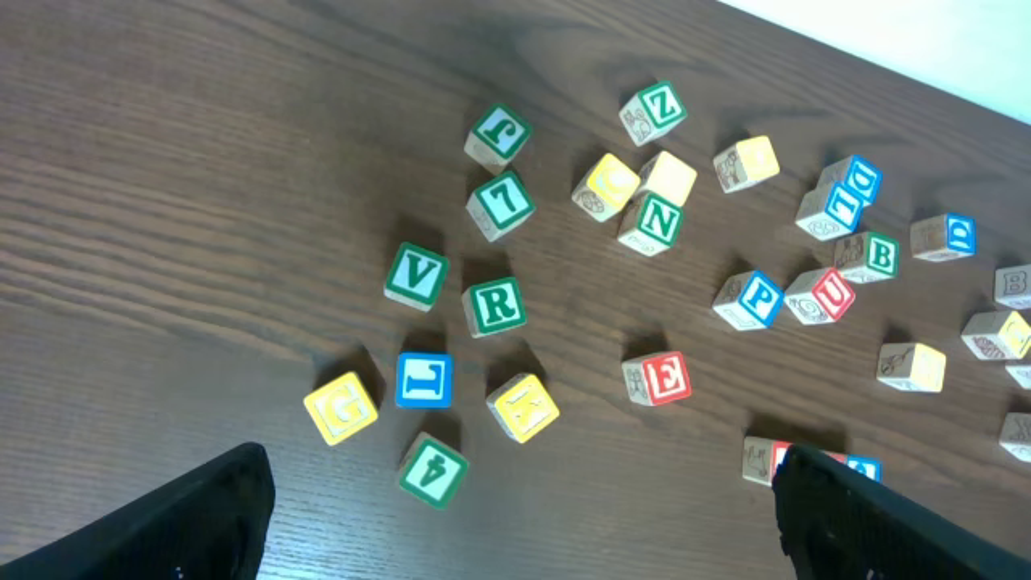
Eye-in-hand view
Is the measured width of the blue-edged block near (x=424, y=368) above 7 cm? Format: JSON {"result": false}
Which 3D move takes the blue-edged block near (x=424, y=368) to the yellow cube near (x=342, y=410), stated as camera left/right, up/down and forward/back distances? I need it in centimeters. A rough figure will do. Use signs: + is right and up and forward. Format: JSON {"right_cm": -4, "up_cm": -2, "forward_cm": -1}
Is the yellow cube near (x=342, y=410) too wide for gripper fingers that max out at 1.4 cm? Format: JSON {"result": true}
